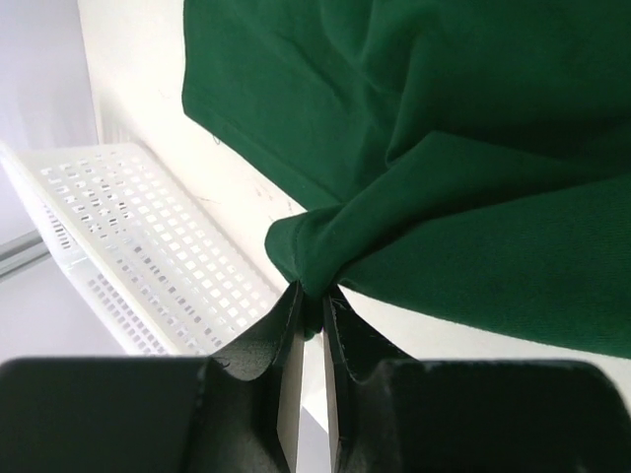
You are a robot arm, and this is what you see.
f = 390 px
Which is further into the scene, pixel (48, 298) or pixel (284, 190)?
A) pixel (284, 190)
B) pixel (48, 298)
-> B
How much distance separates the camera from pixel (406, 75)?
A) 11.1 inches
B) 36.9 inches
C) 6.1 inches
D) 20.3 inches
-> C
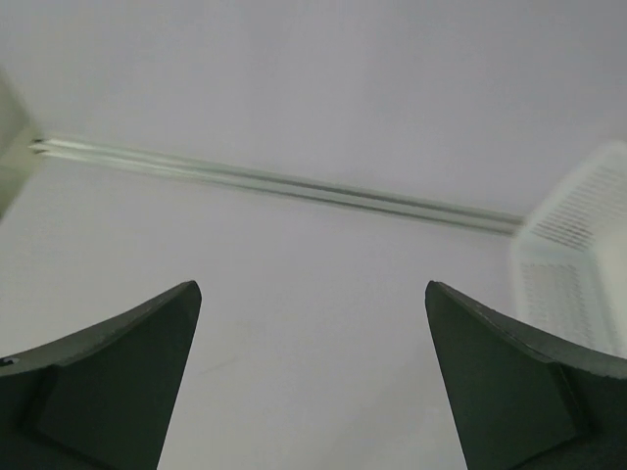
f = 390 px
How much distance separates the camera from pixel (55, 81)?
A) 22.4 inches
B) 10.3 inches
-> A
